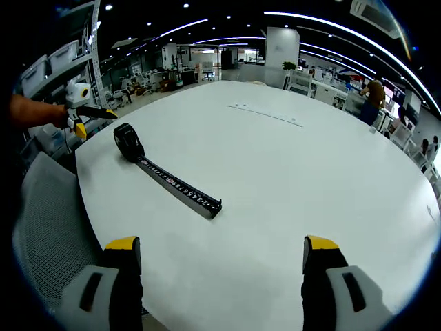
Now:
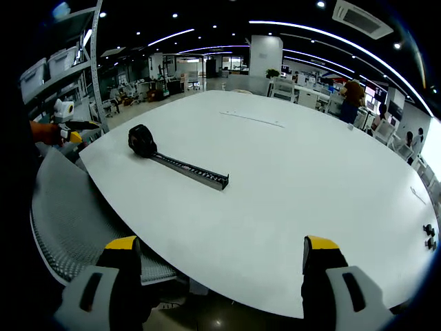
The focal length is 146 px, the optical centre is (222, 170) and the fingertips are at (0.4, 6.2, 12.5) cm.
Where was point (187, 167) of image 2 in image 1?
[171, 181]
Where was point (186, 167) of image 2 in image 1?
[171, 181]
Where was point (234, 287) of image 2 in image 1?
out of view
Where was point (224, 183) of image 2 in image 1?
[214, 211]
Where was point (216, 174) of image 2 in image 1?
[205, 195]
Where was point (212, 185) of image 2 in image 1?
[199, 211]
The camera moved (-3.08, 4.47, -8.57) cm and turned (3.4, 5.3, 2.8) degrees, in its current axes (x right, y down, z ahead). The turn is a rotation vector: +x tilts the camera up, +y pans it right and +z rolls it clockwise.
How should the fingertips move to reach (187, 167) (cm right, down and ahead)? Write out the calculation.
Match in image 1: (171, 181)
Lens distortion: small
With the camera's turn undone = (171, 181) rotated by (-3.4, -5.3, -2.8) degrees = (156, 193)
Shift in x = 156 - 187 = -31 px
Pixels from centre = 156 - 222 = -66 px
Depth = (focal length * move right - pixels from centre * move ahead) / shift = (146 * (-3.08) - (-66) * (-8.57)) / (-31) = (-449.68 - 565.62) / (-31) = -1015.3 / (-31) = 32.8 cm
Right of the camera ~ -8.2 cm
Down from the camera ~ -0.6 cm
From the fingertips = (right, down, depth) - fingertips = (-8.2, -0.6, 32.8) - (0.4, 6.2, 12.5) = (-8.6, -6.8, 20.3) cm
Would closing now pinch that exact spot? no
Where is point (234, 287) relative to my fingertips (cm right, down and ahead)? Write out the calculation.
Match in image 1: out of view, so can't triangulate
Depth by eye ~ 15.0 cm
Right of the camera ~ 1.6 cm
Down from the camera ~ 15.7 cm
From the fingertips = (right, down, depth) - fingertips = (1.6, 15.7, 15.0) - (0.4, 6.2, 12.5) = (1.2, 9.5, 2.5) cm
Would closing now pinch that exact spot? no
